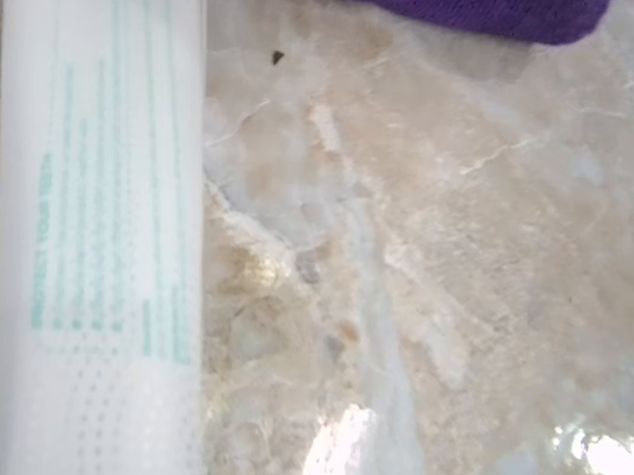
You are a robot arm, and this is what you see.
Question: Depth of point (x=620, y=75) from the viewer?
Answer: approx. 190 mm

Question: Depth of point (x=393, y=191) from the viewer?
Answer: approx. 146 mm

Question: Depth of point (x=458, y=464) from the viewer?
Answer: approx. 137 mm

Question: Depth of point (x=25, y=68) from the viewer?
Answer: approx. 99 mm

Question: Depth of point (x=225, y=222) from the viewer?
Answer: approx. 124 mm

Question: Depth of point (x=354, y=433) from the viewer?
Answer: approx. 128 mm

